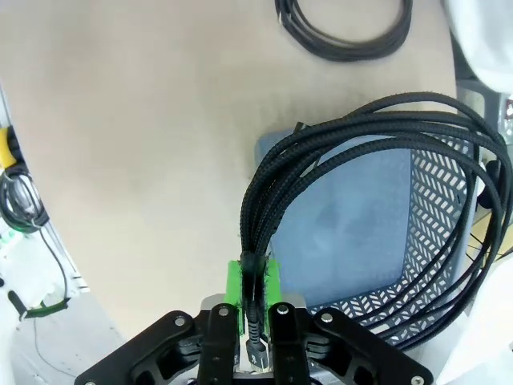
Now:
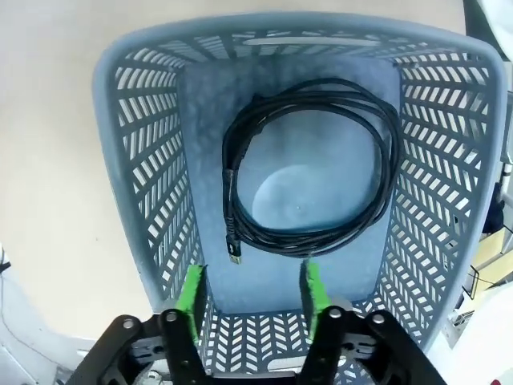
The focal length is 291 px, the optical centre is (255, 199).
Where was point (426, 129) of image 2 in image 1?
[429, 163]
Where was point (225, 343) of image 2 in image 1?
hidden
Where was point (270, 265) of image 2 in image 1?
[326, 267]
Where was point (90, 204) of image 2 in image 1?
[185, 244]
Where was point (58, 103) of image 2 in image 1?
[150, 168]
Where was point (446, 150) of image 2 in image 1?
[444, 179]
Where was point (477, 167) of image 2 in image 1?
[464, 191]
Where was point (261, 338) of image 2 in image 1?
hidden
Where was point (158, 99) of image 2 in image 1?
hidden
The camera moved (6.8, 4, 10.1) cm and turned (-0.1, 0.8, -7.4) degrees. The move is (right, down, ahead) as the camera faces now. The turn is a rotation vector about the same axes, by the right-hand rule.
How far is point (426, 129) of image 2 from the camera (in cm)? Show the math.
In image 1: (429, 163)
Lens distortion: too large to triangulate
Estimated depth ≈ 20.4 cm
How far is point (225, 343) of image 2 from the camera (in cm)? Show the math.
In image 1: hidden, so can't triangulate
Estimated depth ≈ 29.7 cm
